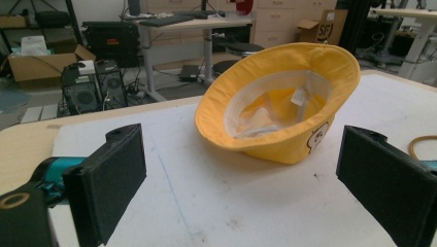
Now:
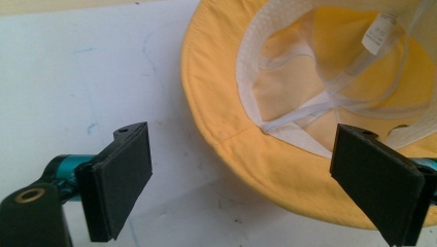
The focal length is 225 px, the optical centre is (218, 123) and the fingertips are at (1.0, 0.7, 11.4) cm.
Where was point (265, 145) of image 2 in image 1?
[234, 139]
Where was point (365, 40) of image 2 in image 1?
[292, 100]
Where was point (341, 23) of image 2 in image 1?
[281, 96]
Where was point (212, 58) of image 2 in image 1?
[211, 115]
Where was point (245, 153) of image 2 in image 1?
[222, 140]
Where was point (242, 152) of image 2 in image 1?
[221, 140]
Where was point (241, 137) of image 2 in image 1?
[222, 137]
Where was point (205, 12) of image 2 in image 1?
[206, 99]
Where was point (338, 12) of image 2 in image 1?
[277, 92]
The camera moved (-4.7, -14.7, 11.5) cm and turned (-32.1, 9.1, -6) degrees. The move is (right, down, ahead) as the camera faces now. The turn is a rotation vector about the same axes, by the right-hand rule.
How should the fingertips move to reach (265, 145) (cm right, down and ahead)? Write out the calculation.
In image 1: (234, 139)
Lens distortion: small
With the camera's turn undone = (234, 139) rotated by (32.1, -9.1, 6) degrees = (202, 3)
Disparity in y = 3 - 145 = -142 px
Pixels from centre = 3 - 123 = -120 px
Depth = (focal length · move down - pixels from centre · move ahead) / disparity = (225 · (-14.7) - (-120) · 11.5) / (-142) = (-3307.5 - (-1380)) / (-142) = -1927.5 / (-142) = 13.6 cm
Right of the camera = (x - centre x) · depth / focal length = (265 - 218) · 13.6 / 225 = 2.8 cm
Down from the camera = (y - centre y) · depth / focal length = (145 - 123) · 13.6 / 225 = 1.3 cm
Offset = (right, down, depth) - fingertips = (2.8, 1.3, 13.6) - (1.0, 0.7, 11.4) = (1.8, 0.6, 2.2) cm
Would closing now pinch that exact spot? no
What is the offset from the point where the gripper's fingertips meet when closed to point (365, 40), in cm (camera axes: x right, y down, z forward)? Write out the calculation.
In image 1: (292, 100)
Lens distortion: small
With the camera's turn undone = (292, 100) rotated by (32.1, -9.1, 6) degrees = (276, -39)
Disparity in x = 276 - 365 = -89 px
Pixels from centre = 276 - 218 = 58 px
Depth = (focal length · move right - pixels from centre · move ahead) / disparity = (225 · (-4.7) - 58 · 11.5) / (-89) = (-1057.5 - 667) / (-89) = -1724.5 / (-89) = 19.4 cm
Right of the camera ≈ 12.8 cm
Down from the camera ≈ -7.3 cm
Offset = (right, down, depth) - fingertips = (12.8, -7.3, 19.4) - (1.0, 0.7, 11.4) = (11.8, -8.0, 8.0) cm
Would closing now pinch that exact spot? no
